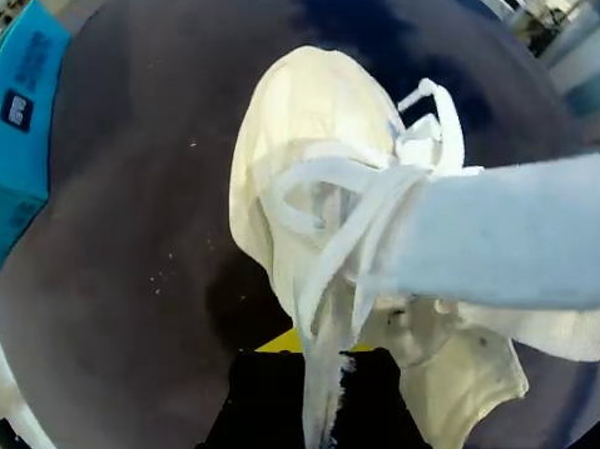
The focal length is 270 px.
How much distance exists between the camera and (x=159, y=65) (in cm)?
21.4

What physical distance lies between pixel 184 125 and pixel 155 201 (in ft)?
0.227

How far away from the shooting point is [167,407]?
17.4 cm

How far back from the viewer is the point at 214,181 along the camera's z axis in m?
0.195

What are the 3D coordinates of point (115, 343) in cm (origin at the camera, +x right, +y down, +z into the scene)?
(-17.1, 10.9, 18.2)

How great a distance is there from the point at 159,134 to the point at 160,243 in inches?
3.78

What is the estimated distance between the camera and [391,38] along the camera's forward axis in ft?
0.680

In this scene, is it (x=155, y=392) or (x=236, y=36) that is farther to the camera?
(x=236, y=36)

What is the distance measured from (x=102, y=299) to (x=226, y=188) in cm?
16.0

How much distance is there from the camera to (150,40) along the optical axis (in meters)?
0.221

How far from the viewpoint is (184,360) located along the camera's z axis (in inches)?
7.06

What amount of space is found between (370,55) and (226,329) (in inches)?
10.45

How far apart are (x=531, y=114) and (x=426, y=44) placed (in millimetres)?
146

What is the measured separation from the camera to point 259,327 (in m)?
0.181

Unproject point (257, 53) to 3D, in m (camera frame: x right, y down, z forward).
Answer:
(-0.042, -0.160, 0.209)

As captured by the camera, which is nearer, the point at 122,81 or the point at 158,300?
the point at 158,300

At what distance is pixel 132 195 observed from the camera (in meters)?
0.197

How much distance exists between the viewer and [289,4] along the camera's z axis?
218mm

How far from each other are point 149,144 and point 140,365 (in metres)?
0.197

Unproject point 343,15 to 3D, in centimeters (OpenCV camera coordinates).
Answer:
(4.2, -22.1, 21.3)

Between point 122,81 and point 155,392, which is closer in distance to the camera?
point 155,392
